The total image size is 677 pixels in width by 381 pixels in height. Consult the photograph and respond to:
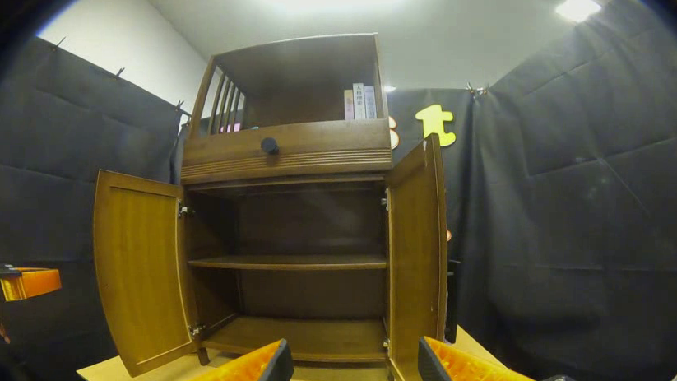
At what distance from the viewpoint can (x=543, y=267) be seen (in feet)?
2.083

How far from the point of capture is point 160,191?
1.818ft

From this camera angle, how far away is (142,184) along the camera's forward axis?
49.7 centimetres

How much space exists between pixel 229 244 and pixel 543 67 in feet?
4.715

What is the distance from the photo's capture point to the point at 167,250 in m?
0.551

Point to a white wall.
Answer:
[114, 36]

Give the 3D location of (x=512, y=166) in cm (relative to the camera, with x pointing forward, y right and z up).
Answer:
(89.3, 69.2, 13.2)

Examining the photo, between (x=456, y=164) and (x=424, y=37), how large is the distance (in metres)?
1.170

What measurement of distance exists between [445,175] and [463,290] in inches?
25.85

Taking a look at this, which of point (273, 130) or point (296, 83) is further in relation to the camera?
point (296, 83)

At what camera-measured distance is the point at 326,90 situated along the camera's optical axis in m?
1.007

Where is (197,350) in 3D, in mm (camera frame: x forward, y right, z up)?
(542, -417, -496)

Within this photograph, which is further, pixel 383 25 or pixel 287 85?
pixel 383 25

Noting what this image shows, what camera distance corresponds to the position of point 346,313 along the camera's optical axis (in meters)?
0.873

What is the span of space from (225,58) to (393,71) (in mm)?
1089

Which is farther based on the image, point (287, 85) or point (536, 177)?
point (287, 85)

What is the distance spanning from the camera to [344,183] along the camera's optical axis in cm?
76.0

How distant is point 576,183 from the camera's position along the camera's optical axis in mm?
559
